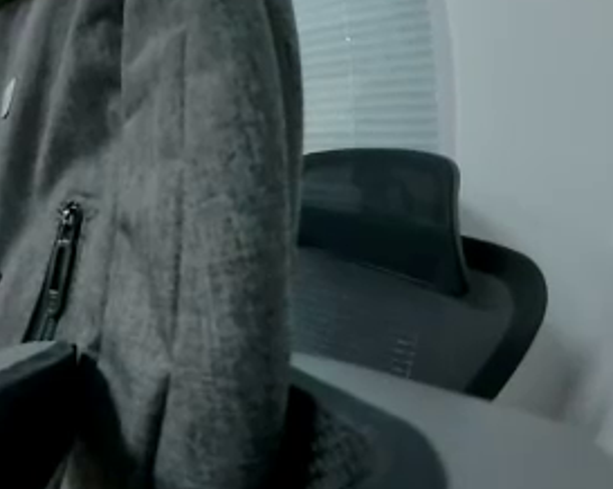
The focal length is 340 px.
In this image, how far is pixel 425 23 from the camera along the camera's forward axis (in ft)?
1.765

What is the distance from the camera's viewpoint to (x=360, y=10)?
565 millimetres

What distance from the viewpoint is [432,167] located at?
0.483 meters

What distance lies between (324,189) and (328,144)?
13.2 cm

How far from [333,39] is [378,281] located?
0.441m

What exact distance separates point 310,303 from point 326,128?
0.331m

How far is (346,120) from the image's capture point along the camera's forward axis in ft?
2.122

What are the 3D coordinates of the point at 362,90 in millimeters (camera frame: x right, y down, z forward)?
(117, -275, 618)

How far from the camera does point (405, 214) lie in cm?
50.2

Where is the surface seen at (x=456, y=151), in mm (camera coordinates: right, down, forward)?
(261, -146, 592)

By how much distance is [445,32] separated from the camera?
1.744 ft

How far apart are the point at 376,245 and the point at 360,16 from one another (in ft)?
1.331

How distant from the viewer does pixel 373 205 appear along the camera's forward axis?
54.1 centimetres

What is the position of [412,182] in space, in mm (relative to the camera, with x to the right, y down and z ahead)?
(150, -82, 500)

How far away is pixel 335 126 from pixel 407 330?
14.96 inches

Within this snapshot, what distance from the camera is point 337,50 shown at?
1.987 ft

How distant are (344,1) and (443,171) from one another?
374mm

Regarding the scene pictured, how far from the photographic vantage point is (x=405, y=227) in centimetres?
50.5
